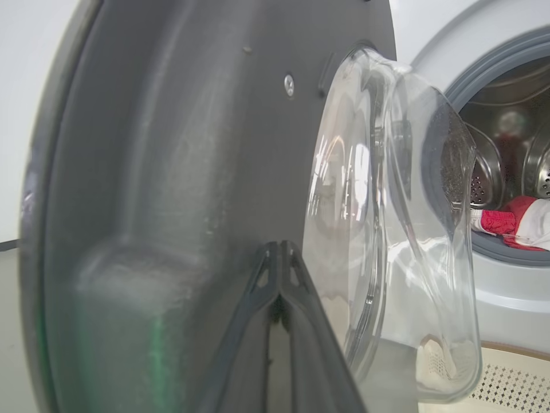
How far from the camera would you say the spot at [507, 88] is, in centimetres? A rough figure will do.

Maybe 62 cm.

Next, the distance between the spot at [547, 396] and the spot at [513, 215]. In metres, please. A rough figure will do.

Just about 0.34 m.

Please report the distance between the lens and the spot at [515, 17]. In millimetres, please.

The spot at [515, 17] sits about 334 mm away.

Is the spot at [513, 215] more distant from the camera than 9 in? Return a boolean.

true

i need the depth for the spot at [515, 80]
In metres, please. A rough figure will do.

It's roughly 0.59 m from the lens.

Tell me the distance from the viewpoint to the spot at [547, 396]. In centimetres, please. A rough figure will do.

Estimated at 45 cm.

